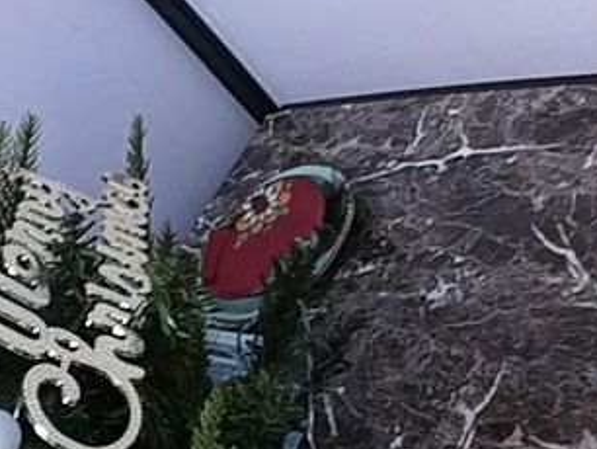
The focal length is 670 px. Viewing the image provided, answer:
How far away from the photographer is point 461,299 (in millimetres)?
522

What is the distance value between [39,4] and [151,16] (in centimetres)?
16.0

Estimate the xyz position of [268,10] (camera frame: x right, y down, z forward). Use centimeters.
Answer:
(-3.4, -26.5, 80.3)

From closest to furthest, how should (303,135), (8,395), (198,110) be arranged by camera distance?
1. (8,395)
2. (303,135)
3. (198,110)

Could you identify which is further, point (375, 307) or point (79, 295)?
point (375, 307)

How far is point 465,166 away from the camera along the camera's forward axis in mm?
619

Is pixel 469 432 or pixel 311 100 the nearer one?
pixel 469 432

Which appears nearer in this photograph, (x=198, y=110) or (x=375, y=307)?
(x=375, y=307)

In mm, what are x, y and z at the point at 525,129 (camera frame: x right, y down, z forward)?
(213, -88, 599)

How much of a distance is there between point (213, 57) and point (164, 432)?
73.6cm

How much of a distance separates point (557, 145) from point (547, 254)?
0.393 ft

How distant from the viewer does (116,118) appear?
32.57 inches

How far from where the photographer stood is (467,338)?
495 mm

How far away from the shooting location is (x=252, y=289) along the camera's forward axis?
65.3 centimetres

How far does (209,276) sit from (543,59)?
0.42 meters

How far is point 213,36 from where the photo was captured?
35.16 inches

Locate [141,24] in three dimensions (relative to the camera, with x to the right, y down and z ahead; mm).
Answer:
(-205, -268, 846)

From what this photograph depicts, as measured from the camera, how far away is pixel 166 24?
870 mm

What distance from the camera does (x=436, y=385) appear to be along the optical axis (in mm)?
484

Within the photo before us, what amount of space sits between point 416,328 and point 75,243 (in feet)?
1.17

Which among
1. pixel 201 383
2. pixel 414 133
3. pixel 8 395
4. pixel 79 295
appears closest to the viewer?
pixel 8 395

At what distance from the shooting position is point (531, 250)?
1.673 feet

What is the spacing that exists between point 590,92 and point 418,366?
0.30 meters
